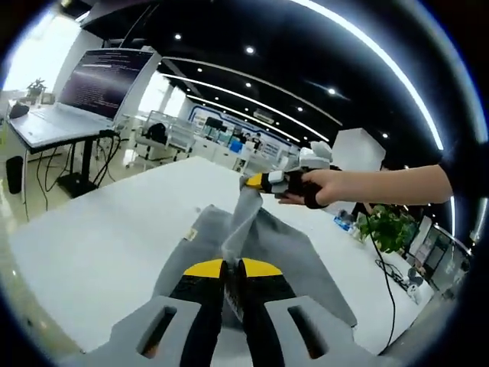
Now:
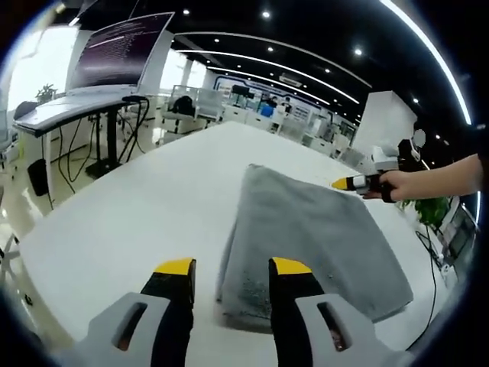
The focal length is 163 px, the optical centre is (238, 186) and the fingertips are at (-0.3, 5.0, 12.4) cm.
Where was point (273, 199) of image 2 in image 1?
[220, 237]
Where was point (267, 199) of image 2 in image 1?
[212, 237]
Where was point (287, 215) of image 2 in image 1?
[227, 251]
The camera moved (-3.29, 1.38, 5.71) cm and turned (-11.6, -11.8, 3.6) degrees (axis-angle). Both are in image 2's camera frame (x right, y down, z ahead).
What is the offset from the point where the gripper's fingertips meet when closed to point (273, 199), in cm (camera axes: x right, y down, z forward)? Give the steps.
Match in image 1: (220, 237)
Lens distortion: too large to triangulate
Depth ≈ 29.2 cm
Right of the camera = (x - centre x) × depth / focal length = (273 - 238) × 29.2 / 163 = 6.3 cm
Down from the camera = (y - centre y) × depth / focal length = (199 - 186) × 29.2 / 163 = 2.3 cm
Offset = (right, down, depth) - fingertips = (6.3, 2.3, 29.2) - (-0.3, 5.0, 12.4) = (6.6, -2.7, 16.8) cm
Is that point where the fingertips would close? no
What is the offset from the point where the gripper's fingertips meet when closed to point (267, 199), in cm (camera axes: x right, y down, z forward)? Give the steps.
Match in image 1: (212, 237)
Lens distortion: too large to triangulate
Depth ≈ 28.4 cm
Right of the camera = (x - centre x) × depth / focal length = (267 - 238) × 28.4 / 163 = 5.1 cm
Down from the camera = (y - centre y) × depth / focal length = (199 - 186) × 28.4 / 163 = 2.3 cm
Offset = (right, down, depth) - fingertips = (5.1, 2.3, 28.4) - (-0.3, 5.0, 12.4) = (5.4, -2.7, 16.0) cm
Is that point where the fingertips would close? no
